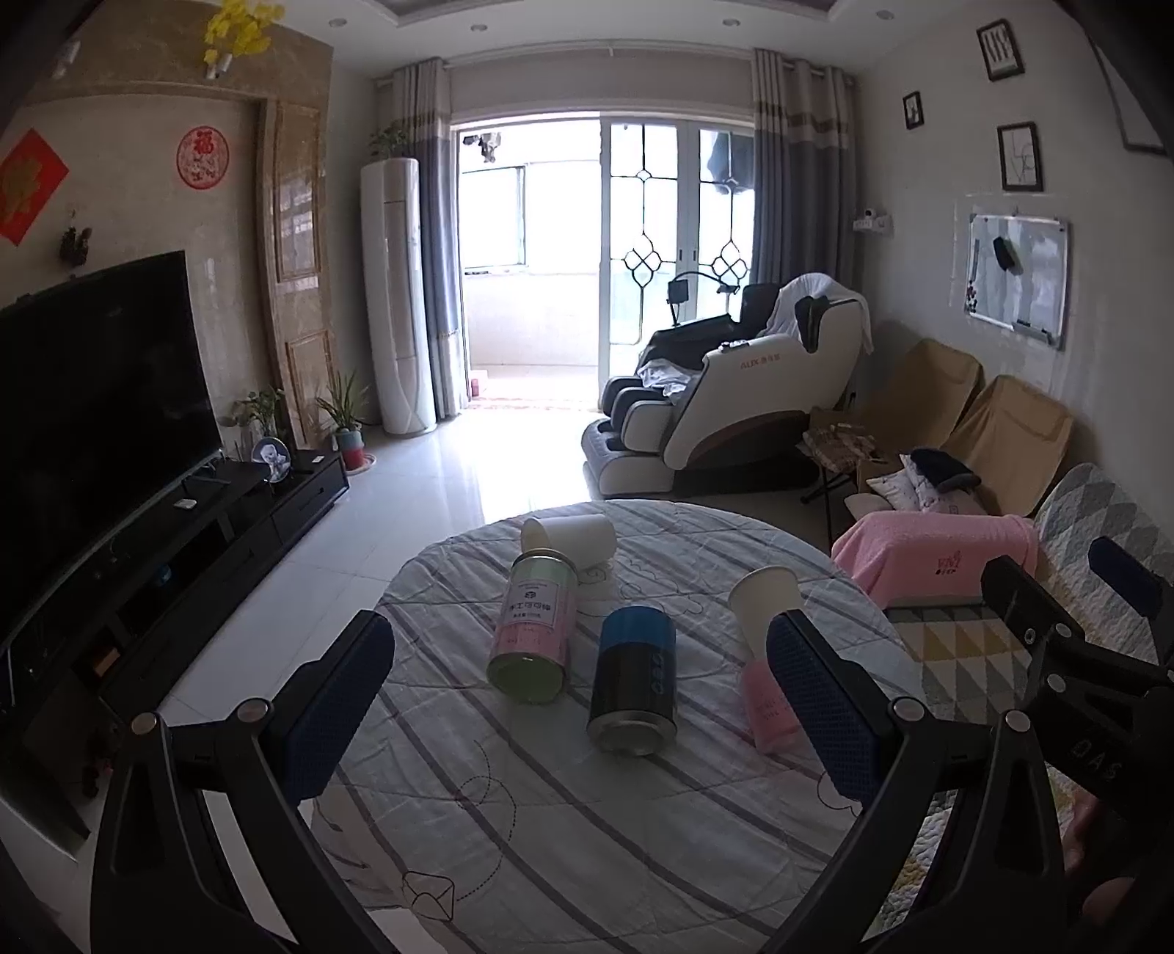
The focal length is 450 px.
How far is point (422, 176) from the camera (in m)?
2.207
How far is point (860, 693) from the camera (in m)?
0.068
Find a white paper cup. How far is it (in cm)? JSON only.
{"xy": [585, 538], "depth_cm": 47.1}
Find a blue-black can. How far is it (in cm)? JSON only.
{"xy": [633, 697], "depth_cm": 28.5}
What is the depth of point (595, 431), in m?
2.214
